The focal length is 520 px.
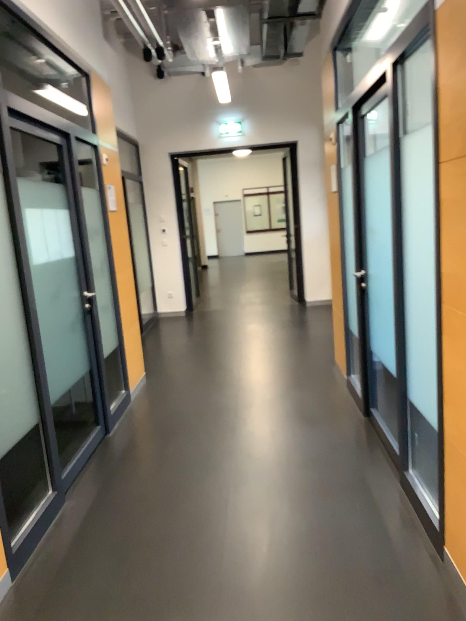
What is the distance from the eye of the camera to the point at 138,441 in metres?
3.54

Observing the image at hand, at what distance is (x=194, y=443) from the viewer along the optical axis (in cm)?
342

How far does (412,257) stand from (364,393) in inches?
70.3

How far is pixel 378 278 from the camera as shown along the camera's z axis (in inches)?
117

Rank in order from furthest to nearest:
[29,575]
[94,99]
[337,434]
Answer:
[94,99] → [337,434] → [29,575]

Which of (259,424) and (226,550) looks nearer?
(226,550)

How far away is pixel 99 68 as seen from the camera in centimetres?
422

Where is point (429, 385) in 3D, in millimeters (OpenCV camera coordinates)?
(780, 307, 2084)

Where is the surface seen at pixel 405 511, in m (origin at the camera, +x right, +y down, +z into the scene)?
(0.81, 0.96, 2.48)

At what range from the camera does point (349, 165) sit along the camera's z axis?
3387mm

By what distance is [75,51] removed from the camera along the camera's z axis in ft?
12.2

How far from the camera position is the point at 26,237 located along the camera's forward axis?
2.65 meters

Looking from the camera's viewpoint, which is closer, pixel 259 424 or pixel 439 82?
pixel 439 82

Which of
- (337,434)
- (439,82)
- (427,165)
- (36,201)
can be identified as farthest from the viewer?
(337,434)

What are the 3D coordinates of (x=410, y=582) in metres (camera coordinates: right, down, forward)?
(0.68, 1.06, 2.03)

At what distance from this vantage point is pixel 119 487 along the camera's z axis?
2.94 meters

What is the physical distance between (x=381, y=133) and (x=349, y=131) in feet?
1.79

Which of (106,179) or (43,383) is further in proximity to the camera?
(106,179)

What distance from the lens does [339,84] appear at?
157 inches

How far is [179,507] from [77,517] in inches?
20.4

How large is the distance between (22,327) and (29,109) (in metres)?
1.15

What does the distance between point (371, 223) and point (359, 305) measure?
0.61 meters

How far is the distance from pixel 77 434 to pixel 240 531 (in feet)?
4.60
